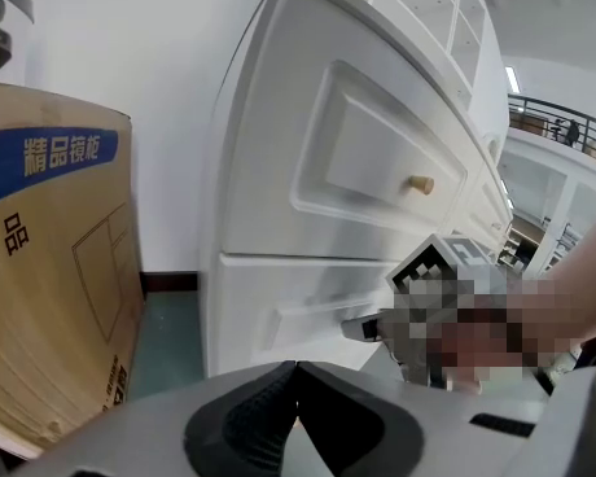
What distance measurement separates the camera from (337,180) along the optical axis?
0.172 meters

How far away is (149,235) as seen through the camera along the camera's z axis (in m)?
0.602

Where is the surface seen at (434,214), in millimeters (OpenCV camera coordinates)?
(205, -41, 265)

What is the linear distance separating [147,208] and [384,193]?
0.695m

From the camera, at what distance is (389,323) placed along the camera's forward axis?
0.590ft

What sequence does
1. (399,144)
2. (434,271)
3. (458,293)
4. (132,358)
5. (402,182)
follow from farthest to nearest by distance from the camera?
(132,358)
(402,182)
(399,144)
(434,271)
(458,293)

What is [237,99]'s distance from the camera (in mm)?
119

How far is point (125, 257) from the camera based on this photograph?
0.454 m

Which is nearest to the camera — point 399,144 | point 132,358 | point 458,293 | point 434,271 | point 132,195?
point 458,293

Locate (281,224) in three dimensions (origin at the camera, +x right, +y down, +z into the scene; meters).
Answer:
(-0.014, -0.012, 0.167)

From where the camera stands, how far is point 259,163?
0.139 metres

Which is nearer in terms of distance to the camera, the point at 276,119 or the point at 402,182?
the point at 276,119

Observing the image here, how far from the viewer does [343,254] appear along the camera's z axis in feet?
0.710

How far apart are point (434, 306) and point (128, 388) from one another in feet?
2.333

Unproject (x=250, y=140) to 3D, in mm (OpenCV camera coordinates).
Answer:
(-32, -68, 129)

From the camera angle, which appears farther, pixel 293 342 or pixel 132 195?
pixel 132 195

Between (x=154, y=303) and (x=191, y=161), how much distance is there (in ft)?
1.840

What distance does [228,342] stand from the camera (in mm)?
198

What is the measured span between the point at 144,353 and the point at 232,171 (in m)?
0.679

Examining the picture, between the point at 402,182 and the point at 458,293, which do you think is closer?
the point at 458,293

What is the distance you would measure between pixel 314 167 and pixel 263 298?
13.4cm

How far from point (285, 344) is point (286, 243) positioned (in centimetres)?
16.0

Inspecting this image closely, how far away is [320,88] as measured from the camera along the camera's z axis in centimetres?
13.1
